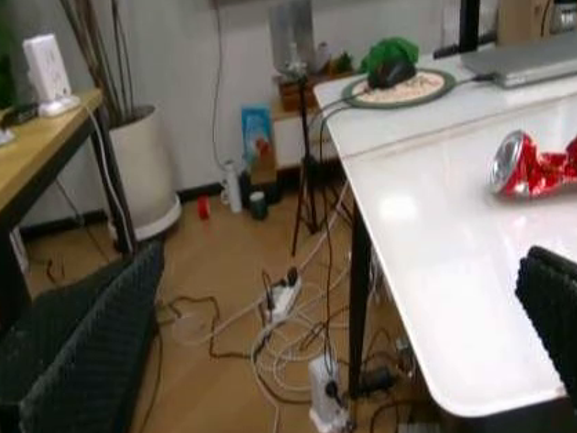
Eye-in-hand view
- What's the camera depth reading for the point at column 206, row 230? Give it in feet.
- 8.0 ft
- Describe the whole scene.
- An indoor room has a glossy white table on the right, holding a crumpled drink can, a laptop and a mouse on a mat. Tangled cables and power strips lie on the brown floor, with a tripod and a large white plant pot near the wall. Part of a wooden-topped table is on the left, and dark gripper fingers show at both sides.
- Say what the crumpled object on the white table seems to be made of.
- Thin metal, likely aluminium
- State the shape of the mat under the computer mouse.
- Round
